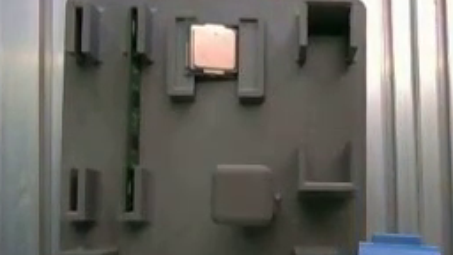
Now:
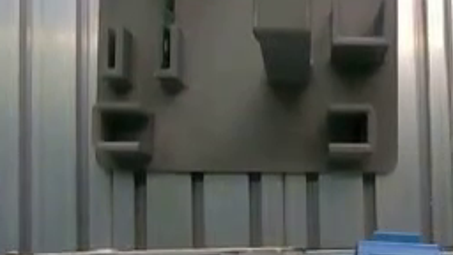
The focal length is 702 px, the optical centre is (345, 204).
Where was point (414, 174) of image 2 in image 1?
out of view
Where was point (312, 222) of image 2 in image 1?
out of view
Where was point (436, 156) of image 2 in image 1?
out of view
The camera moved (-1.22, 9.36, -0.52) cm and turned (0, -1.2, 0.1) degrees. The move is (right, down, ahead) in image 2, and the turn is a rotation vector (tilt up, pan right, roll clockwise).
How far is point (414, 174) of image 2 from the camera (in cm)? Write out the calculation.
In image 1: out of view, so can't triangulate
Estimated depth ≈ 49.2 cm
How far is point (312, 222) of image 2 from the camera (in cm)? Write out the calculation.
In image 1: out of view, so can't triangulate
Estimated depth ≈ 48.6 cm
